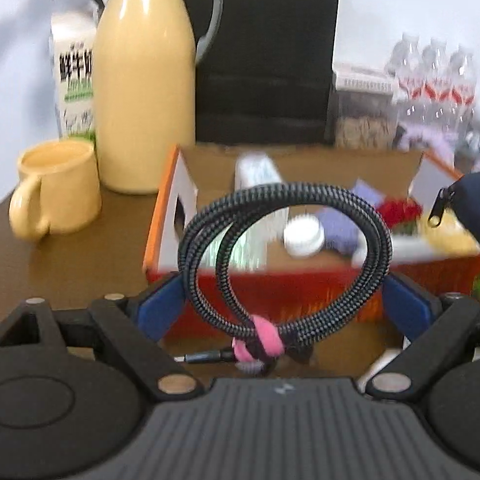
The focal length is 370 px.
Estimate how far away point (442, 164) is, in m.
0.432
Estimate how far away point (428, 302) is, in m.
0.108
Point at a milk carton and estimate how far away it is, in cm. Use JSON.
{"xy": [73, 29], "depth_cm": 43.4}
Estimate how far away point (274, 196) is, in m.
0.117
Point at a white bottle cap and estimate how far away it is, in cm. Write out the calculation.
Pixel: (302, 237)
Edge pixels: (298, 215), (308, 256)
Size in the image = sqrt((308 - 298)^2 + (256 - 215)^2) = 42 px
True size: about 4.2 cm
Distance = focal length * true size / size in the image = 370 * 4.2 / 42 = 37.0 cm
